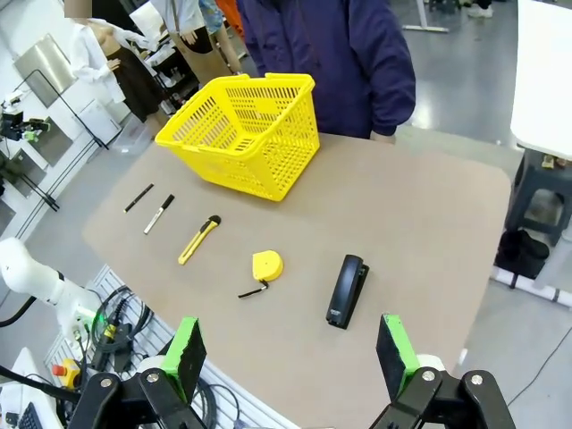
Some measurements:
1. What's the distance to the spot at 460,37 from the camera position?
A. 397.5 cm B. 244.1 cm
B.
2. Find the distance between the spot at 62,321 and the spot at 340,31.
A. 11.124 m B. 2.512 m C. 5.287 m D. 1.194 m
D.
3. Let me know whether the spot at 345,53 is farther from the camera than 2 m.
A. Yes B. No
B.
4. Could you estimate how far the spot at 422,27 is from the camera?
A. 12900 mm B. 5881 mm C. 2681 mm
C.
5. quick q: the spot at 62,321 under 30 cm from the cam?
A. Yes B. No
B.
